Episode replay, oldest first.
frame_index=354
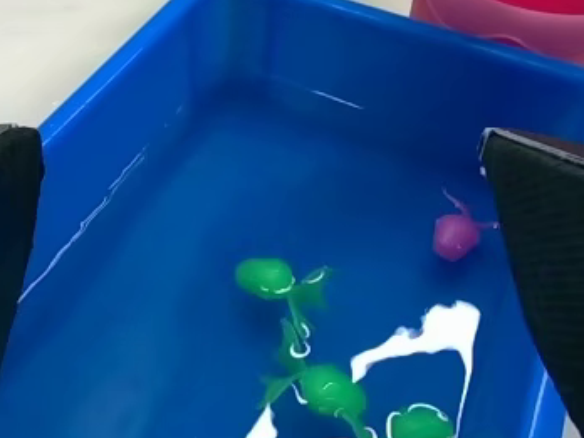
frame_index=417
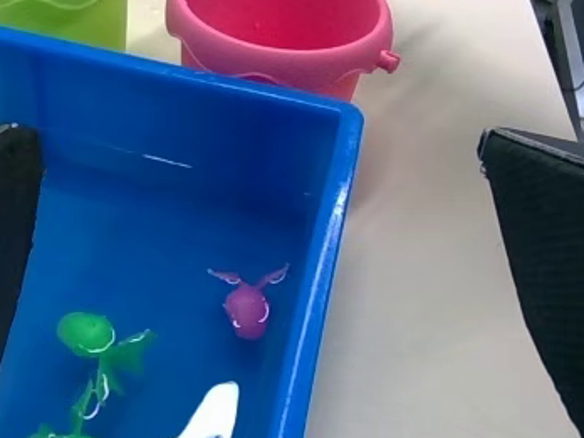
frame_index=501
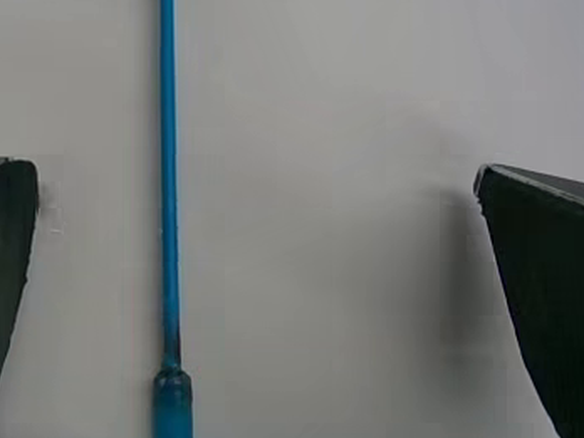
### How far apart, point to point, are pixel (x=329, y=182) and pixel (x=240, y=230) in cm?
1.7 cm

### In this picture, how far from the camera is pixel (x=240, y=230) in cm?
10.2 cm

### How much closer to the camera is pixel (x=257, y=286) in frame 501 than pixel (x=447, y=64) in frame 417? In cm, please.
37.4 cm

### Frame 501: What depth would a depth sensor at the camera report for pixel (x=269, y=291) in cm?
10.0 cm

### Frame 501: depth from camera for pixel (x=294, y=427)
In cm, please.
9.5 cm

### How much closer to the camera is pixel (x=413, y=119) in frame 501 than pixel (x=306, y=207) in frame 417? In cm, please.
21.4 cm

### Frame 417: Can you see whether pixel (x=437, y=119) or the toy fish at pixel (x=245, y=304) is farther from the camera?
pixel (x=437, y=119)

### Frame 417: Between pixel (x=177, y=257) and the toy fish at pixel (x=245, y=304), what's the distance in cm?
4.4 cm

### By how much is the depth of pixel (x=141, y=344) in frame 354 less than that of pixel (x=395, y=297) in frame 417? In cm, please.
7.0 cm

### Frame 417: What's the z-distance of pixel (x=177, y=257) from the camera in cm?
30.6 cm

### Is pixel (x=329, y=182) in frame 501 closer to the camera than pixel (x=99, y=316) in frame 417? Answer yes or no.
yes

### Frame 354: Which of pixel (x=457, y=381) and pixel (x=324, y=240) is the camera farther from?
pixel (x=324, y=240)

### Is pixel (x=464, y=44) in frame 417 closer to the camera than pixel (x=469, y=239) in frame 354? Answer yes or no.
no

